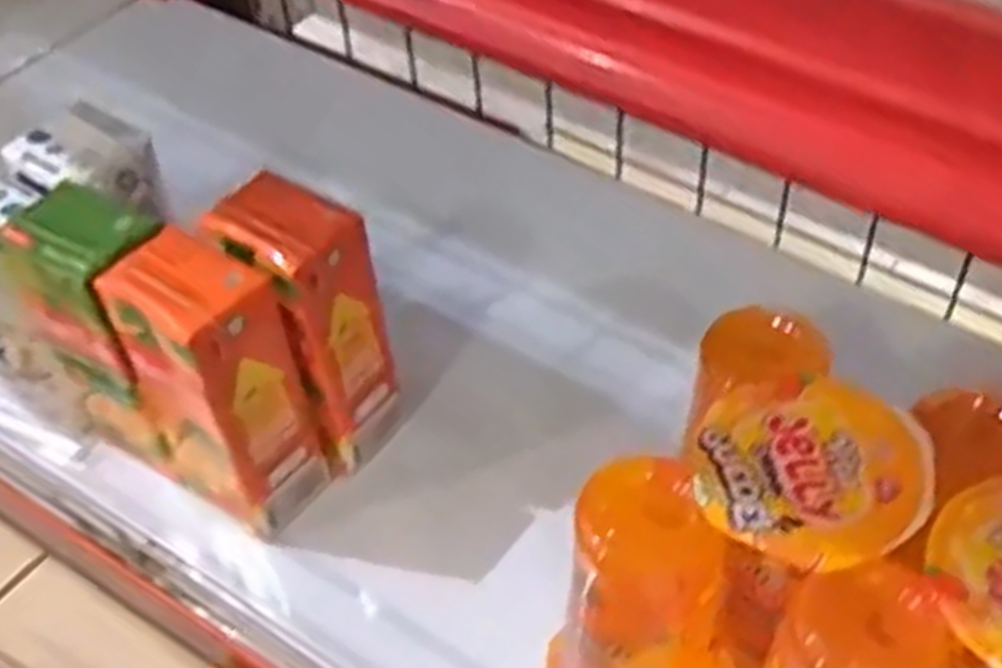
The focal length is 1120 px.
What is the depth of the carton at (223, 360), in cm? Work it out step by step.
Opposite edges: (163, 226), (274, 526)
True span ≈ 12.2 cm
Apparent span = √((274 − 163)² + (526 − 226)²) = 320 px
Depth = focal length × true span ÷ apparent span = 1120 × 12.2 ÷ 320 = 42.7 cm
